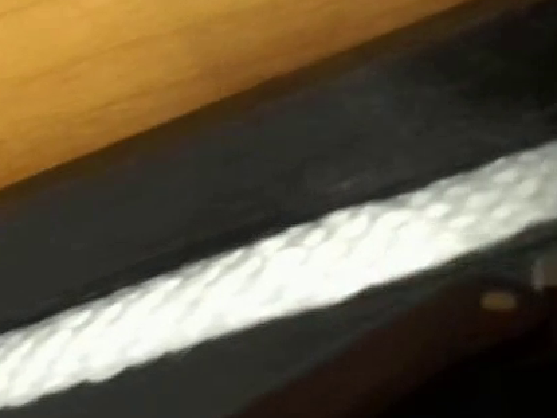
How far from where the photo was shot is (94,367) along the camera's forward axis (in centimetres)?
22.8

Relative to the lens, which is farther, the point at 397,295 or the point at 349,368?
the point at 397,295

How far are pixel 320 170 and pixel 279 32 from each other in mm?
62

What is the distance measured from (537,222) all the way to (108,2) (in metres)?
0.124

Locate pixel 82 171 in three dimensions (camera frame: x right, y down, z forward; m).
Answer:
(-0.038, -0.008, 0.208)

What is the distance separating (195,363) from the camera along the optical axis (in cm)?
22.1

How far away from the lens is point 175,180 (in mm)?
200

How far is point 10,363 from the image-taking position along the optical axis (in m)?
0.236

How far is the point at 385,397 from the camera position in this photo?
0.337 ft

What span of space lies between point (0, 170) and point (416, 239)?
141mm

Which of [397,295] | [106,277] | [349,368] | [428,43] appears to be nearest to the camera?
[349,368]

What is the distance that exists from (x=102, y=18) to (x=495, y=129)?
0.382 feet

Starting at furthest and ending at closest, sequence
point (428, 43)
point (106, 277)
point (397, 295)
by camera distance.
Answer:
point (106, 277) → point (397, 295) → point (428, 43)

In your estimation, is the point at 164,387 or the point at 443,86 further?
the point at 164,387

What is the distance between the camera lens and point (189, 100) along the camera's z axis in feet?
0.843

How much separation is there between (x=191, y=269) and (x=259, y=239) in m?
0.017

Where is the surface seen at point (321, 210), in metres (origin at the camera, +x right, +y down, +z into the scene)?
(0.009, 0.000, 0.194)

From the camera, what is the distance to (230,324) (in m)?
0.210

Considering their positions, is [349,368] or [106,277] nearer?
[349,368]

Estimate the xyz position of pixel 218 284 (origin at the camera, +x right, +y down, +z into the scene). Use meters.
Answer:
(-0.011, 0.015, 0.206)

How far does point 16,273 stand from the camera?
22.4cm

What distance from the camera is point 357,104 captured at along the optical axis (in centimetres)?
18.0
